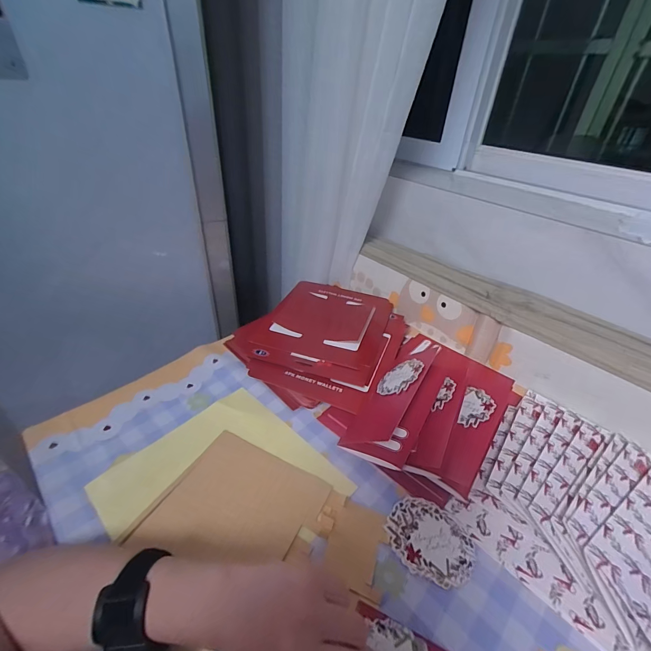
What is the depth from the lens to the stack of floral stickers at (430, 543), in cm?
35.4
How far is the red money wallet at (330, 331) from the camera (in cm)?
62.2
